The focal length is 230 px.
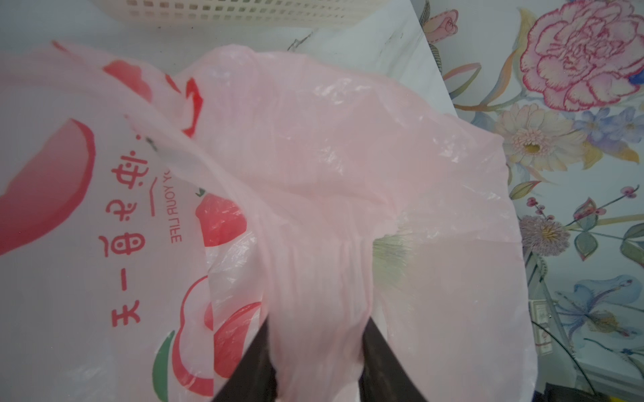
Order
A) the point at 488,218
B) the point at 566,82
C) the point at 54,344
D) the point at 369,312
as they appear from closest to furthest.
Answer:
the point at 369,312
the point at 54,344
the point at 488,218
the point at 566,82

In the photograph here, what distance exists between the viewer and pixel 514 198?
0.484 metres

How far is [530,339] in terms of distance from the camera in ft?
0.475

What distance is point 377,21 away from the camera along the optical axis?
13.98 inches

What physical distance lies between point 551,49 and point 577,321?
52.3 cm

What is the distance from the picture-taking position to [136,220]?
0.135m

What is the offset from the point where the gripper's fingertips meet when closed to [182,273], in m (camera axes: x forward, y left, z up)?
(0.048, 0.087, 0.004)

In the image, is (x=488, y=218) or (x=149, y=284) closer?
(x=149, y=284)

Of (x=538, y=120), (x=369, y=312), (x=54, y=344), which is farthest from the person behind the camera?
(x=538, y=120)

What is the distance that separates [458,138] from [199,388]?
216mm

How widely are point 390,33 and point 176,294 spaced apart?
0.433 meters

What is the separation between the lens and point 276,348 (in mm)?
74

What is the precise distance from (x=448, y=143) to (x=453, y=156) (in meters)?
0.011

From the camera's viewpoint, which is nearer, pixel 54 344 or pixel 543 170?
pixel 54 344

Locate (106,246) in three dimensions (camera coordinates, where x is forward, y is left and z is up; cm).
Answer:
(12.4, 11.7, -2.6)

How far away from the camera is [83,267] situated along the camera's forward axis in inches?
4.59

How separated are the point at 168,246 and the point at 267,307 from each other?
0.334 feet

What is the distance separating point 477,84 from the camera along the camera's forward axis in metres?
0.454

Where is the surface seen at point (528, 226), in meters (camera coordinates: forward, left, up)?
(0.484, -0.451, -0.061)

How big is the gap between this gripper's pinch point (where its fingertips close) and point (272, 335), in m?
0.025

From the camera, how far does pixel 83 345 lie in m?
0.113

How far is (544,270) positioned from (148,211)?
2.343ft

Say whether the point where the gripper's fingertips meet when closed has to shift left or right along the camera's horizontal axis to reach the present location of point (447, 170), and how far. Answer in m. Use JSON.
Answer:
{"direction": "right", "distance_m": 0.092}

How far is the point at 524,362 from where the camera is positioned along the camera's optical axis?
0.467 feet

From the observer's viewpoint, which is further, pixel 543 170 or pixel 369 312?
pixel 543 170

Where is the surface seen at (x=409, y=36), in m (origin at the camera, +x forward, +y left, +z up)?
(0.394, -0.159, 0.261)

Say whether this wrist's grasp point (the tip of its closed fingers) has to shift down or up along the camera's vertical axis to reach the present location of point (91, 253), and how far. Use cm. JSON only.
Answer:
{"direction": "up", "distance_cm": 2.2}
